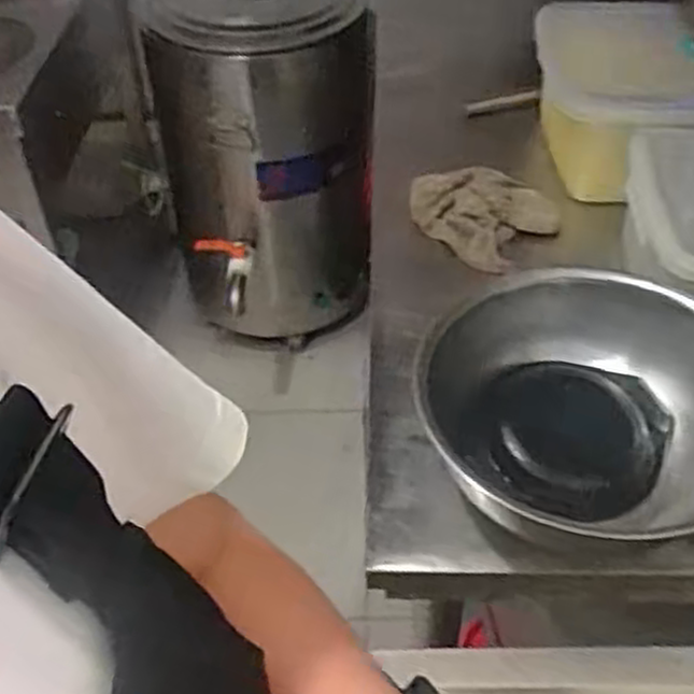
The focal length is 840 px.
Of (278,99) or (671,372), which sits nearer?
(671,372)

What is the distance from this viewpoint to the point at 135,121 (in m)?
2.115

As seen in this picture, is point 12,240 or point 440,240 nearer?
point 12,240

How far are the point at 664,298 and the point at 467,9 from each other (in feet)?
3.665

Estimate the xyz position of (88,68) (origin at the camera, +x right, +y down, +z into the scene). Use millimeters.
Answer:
(-645, -696, 2114)

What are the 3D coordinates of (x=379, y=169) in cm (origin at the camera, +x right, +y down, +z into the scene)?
(5.5, -30.1, 142.1)

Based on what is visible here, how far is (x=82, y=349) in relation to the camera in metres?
0.284

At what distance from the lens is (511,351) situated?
33.34 inches

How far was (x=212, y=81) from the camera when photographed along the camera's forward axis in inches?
63.41

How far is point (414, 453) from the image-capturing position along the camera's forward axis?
0.781 metres

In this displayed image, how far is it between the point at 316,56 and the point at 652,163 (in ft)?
2.558

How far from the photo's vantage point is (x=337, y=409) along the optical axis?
6.289 ft

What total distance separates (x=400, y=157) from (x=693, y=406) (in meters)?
0.749

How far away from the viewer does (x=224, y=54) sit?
1.603 m

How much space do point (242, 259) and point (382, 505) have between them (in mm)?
1081

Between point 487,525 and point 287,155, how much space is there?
1.118 meters

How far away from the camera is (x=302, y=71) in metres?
1.574

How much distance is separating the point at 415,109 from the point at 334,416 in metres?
0.801

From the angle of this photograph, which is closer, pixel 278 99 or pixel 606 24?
pixel 606 24

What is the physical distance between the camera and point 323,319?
78.55 inches

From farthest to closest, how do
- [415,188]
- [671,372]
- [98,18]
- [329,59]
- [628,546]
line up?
[98,18]
[329,59]
[415,188]
[671,372]
[628,546]

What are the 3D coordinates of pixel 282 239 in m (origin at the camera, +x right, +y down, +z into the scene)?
(-0.142, -0.236, 1.847)

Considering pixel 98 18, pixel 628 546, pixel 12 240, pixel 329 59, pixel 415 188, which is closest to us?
pixel 12 240
